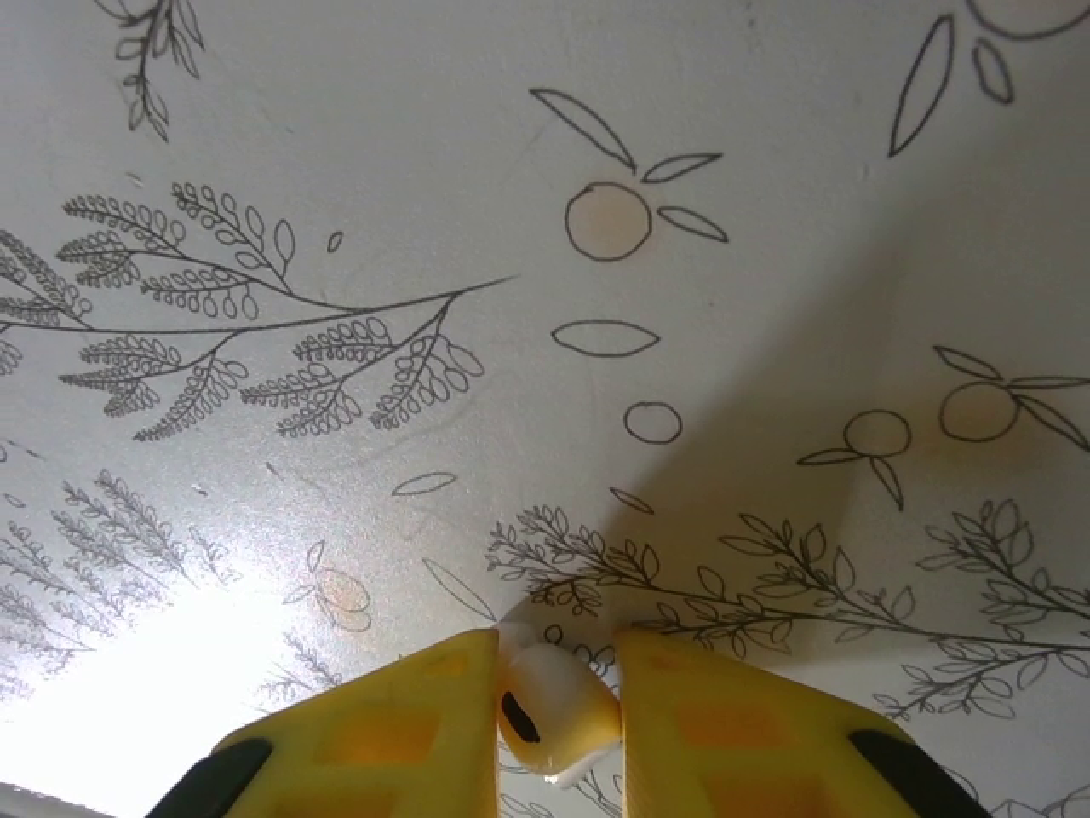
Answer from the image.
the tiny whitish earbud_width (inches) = 0.7
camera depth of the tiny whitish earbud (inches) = 3.3
